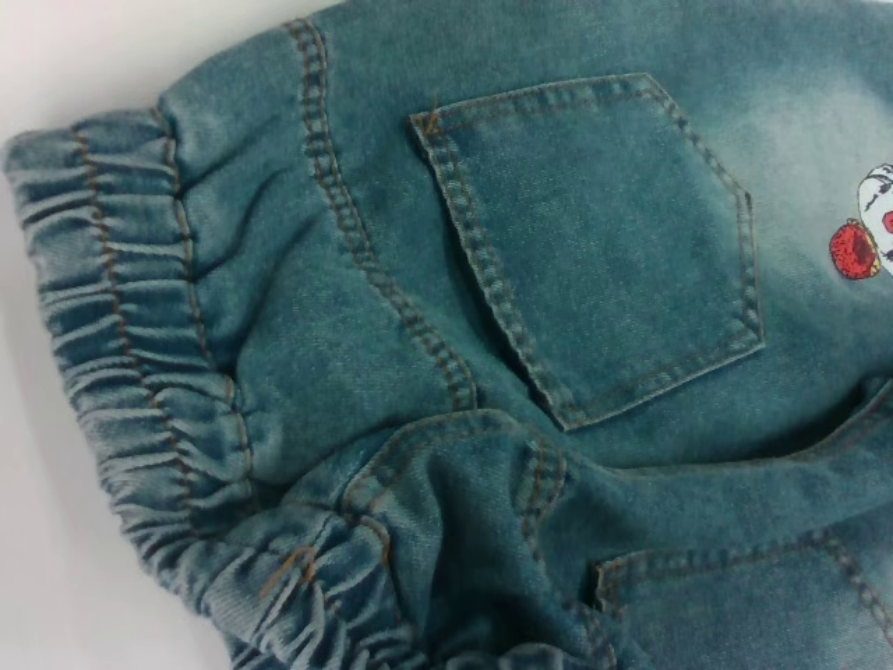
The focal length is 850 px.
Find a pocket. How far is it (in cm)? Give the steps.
Location: (603, 224)
Opposite edges: (548, 84), (675, 385)
Apparent size = sqrt((675 - 548)**2 + (385 - 84)**2) = 327 px
Actual size ~ 11.7 cm
Distance = focal length * actual size / apparent size = 850 * 11.7 / 327 = 30.4 cm
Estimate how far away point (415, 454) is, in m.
0.23
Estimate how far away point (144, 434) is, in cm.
21.8
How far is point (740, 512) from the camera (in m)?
0.28
